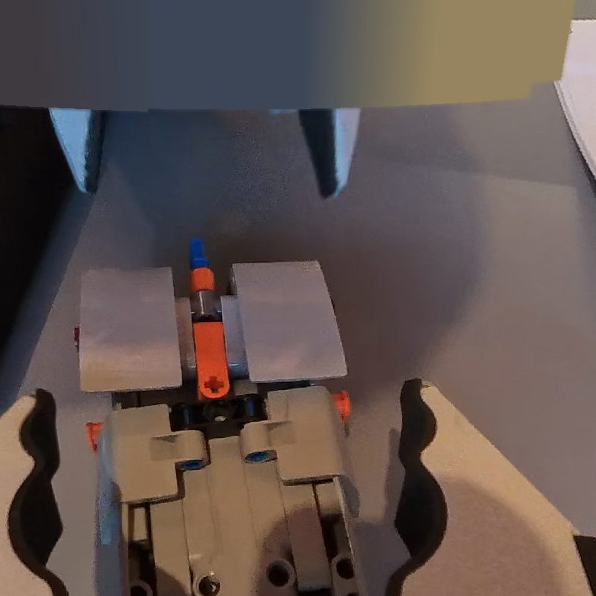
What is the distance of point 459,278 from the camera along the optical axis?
0.241m

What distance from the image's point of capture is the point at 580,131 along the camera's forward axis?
0.290 metres

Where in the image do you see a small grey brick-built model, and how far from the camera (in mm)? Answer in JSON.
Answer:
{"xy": [217, 471], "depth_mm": 143}

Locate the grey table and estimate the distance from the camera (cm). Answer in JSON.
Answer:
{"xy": [494, 265], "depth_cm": 24.6}

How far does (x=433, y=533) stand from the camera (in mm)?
90

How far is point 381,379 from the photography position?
0.212 meters
